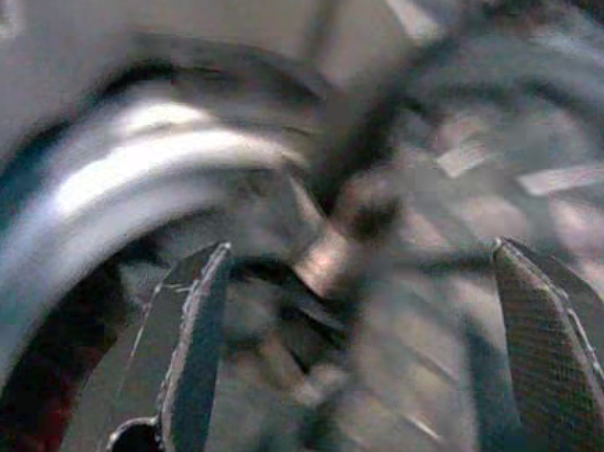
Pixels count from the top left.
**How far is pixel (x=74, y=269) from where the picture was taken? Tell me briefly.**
The estimated depth of pixel (x=74, y=269) from the camera is 41.5 cm.

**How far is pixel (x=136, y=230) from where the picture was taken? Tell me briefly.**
The estimated depth of pixel (x=136, y=230) from the camera is 43.8 cm.

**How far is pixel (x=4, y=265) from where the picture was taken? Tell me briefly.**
The estimated depth of pixel (x=4, y=265) from the camera is 37.2 cm.

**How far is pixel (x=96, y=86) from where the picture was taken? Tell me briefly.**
The estimated depth of pixel (x=96, y=86) from the camera is 36.5 cm.

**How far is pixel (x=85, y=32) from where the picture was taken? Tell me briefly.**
The estimated depth of pixel (x=85, y=32) from the camera is 33.0 cm.

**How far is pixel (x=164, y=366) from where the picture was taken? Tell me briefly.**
The estimated depth of pixel (x=164, y=366) from the camera is 7.6 cm.

